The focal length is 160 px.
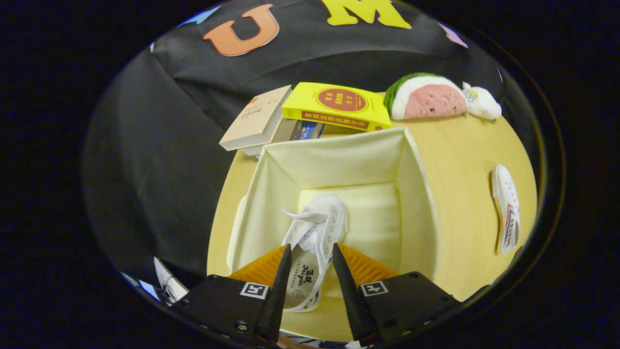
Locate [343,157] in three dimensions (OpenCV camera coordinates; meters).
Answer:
(0.041, -0.032, 0.217)

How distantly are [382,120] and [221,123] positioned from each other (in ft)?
2.684

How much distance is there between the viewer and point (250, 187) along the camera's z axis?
17.6 cm

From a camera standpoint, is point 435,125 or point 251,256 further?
point 435,125

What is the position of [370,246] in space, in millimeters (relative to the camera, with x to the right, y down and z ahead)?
(91, 129, 220)

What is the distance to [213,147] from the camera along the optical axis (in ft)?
2.345

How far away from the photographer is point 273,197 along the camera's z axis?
22.2 centimetres

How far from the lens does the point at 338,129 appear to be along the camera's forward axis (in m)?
0.408

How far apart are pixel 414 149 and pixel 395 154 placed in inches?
2.20

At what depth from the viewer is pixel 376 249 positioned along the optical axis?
21.3cm

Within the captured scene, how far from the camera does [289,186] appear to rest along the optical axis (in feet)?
0.893

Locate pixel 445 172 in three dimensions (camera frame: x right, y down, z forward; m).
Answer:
(0.281, -0.011, 0.244)

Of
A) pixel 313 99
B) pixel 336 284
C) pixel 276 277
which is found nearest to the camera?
pixel 276 277

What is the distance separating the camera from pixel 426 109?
0.947 feet

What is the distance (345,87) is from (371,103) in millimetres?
110

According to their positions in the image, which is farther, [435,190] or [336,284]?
[435,190]

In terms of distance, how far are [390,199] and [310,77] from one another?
614 mm

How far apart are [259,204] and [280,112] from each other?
0.991ft

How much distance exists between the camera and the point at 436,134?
0.302 meters

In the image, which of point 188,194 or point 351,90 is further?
point 188,194

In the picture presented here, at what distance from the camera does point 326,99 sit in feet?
1.172

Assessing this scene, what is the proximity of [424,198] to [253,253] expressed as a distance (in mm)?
199

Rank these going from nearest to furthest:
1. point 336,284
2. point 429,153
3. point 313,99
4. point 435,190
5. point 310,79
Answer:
point 336,284, point 435,190, point 429,153, point 313,99, point 310,79
